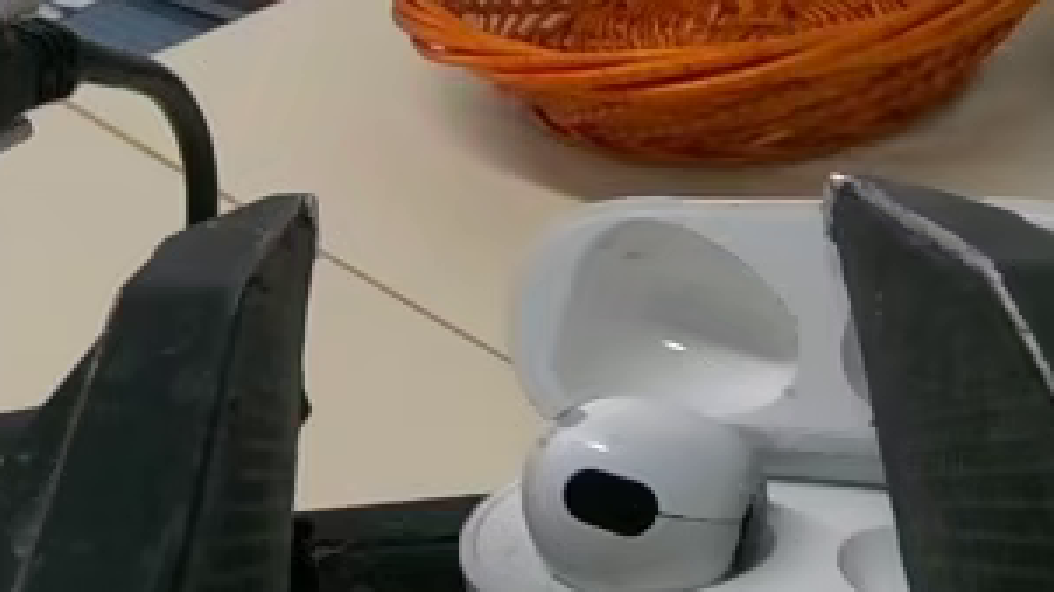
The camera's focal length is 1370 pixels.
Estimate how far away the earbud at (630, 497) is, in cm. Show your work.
Real size ≈ 1.9 cm
Opposite edges: (523, 497), (761, 497)
Apparent size = 761 - 523 = 238 px
Distance from the camera = focal length × real size / apparent size = 1370 × 1.9 / 238 = 10.9 cm
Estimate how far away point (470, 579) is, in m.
0.113
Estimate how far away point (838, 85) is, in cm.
45.8
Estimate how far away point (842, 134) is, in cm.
49.0
